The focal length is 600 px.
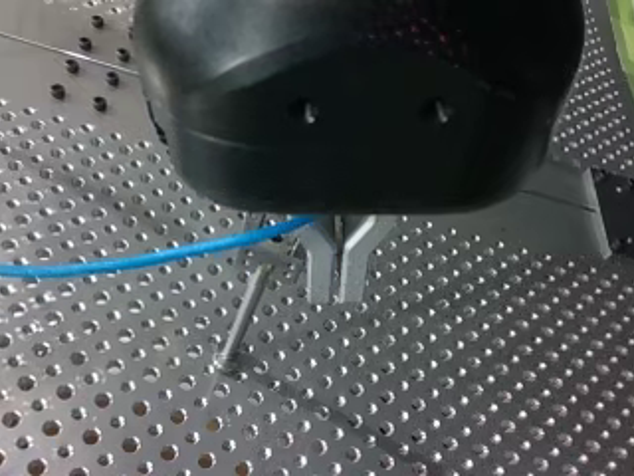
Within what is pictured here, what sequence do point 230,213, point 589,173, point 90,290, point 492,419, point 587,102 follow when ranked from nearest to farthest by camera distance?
point 90,290 → point 492,419 → point 230,213 → point 589,173 → point 587,102

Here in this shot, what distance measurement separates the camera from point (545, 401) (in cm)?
40.2

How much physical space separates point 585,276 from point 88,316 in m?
0.373

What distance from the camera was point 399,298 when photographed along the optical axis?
1.371 feet

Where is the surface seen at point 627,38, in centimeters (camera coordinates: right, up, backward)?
(37.3, 24.0, -75.1)

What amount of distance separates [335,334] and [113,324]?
0.137 m

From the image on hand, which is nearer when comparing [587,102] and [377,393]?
[377,393]

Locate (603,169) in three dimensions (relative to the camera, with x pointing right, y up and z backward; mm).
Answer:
(261, 62, -566)

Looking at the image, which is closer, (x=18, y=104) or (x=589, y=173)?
(x=18, y=104)

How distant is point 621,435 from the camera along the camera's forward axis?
40.3 cm

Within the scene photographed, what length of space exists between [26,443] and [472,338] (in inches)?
11.17

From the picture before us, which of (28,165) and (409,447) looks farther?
(28,165)

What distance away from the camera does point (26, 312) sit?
335 millimetres

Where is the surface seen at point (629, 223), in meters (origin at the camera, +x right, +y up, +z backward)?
(0.268, 0.013, -0.533)

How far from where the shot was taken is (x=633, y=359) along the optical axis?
0.446 metres

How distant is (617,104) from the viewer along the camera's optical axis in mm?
654

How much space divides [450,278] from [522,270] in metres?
0.065

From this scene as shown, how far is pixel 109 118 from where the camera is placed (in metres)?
0.438

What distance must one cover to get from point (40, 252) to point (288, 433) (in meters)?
0.185

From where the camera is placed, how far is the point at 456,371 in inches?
15.74

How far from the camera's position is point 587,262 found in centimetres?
49.5

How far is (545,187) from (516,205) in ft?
0.147

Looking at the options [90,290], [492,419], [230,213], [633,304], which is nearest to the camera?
[90,290]
